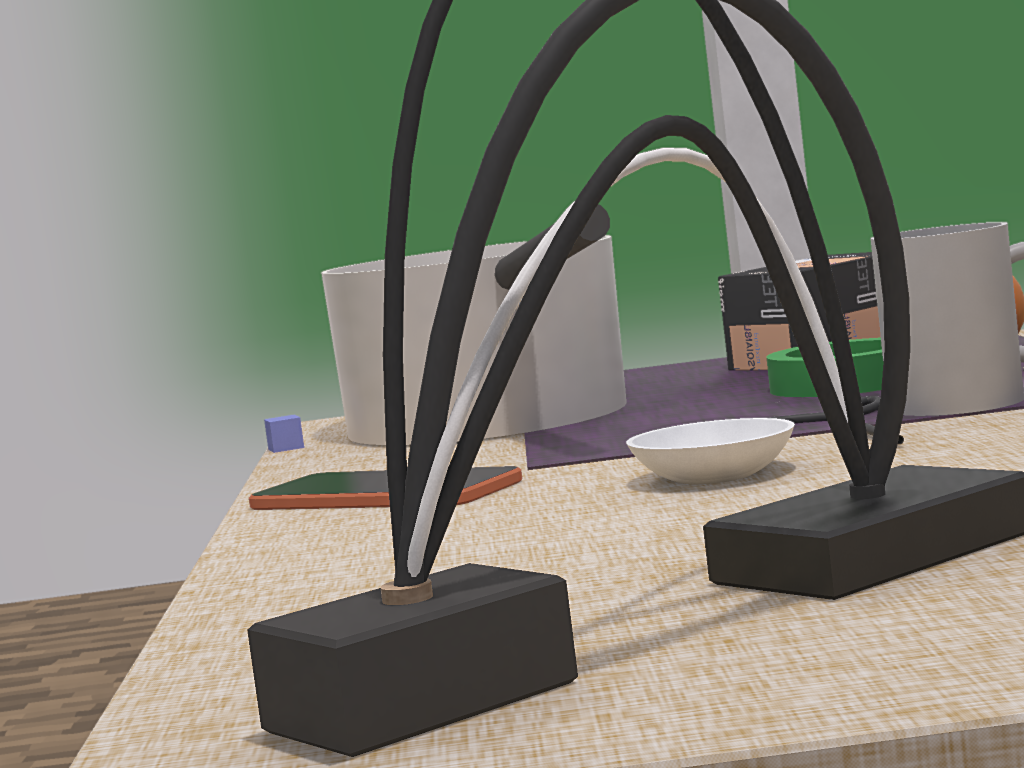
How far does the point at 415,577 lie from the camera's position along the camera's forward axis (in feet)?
2.10

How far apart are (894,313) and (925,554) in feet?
0.31

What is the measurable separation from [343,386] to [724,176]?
2.126ft

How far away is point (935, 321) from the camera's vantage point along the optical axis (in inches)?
43.96

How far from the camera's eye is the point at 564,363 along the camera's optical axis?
1275mm

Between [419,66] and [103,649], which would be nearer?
[419,66]

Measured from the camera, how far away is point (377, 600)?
2.127ft

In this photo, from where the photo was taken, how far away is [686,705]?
0.61 meters

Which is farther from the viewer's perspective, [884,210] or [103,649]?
[103,649]

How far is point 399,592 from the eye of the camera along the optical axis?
25.06 inches

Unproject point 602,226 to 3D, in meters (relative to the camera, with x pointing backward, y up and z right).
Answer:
(-1.094, 0.088, 0.050)

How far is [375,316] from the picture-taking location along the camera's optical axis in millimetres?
1275

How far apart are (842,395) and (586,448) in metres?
0.38

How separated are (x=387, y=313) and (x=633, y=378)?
853 mm

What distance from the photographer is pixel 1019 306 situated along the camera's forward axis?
1.35 meters

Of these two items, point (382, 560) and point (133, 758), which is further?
point (382, 560)

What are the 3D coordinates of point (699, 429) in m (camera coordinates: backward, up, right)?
(-1.060, -0.025, 0.101)
